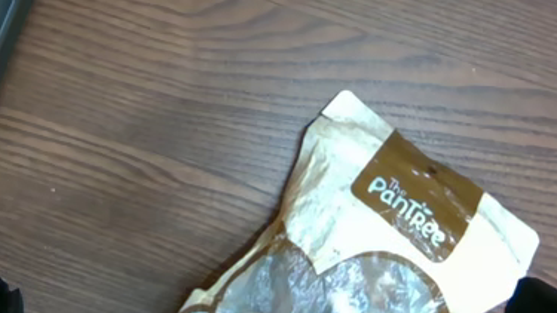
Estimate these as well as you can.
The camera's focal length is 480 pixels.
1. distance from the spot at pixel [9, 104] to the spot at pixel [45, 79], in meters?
About 0.029 meters.
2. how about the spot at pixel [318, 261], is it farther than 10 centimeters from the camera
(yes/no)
Yes.
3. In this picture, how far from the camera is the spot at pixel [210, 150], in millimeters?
About 322 millimeters.
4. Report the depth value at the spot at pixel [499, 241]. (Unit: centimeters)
About 30.9 centimeters.
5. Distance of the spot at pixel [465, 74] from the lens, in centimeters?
About 34.3 centimeters.
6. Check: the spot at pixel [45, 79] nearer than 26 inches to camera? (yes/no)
Yes.
